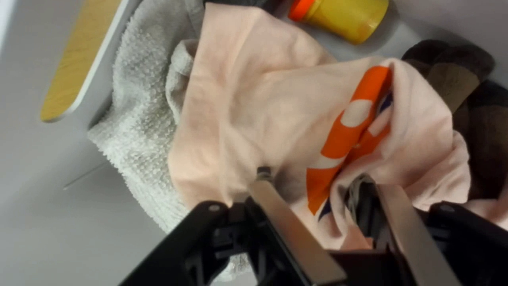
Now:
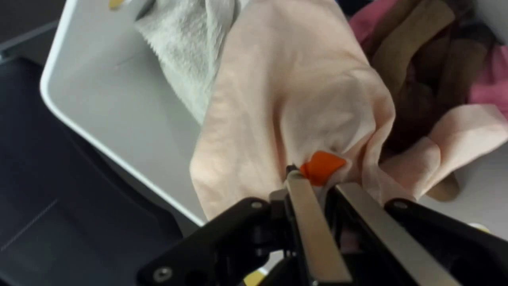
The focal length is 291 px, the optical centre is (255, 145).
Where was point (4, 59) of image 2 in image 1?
out of view
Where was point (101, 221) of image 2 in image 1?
out of view
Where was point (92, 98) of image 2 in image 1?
[27, 234]
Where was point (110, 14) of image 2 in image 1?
[49, 125]
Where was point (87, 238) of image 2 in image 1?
out of view
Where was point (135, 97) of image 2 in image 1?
[91, 221]
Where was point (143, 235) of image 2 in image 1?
out of view
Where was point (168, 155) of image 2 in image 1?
out of view
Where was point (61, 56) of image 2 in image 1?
out of view
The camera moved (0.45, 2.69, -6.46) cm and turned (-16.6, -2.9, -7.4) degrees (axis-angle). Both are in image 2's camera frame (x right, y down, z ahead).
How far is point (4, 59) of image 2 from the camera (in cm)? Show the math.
In image 1: out of view, so can't triangulate
Depth by eye ≈ 47.9 cm
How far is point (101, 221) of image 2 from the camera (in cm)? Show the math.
In image 1: out of view, so can't triangulate
Depth by eye ≈ 64.8 cm
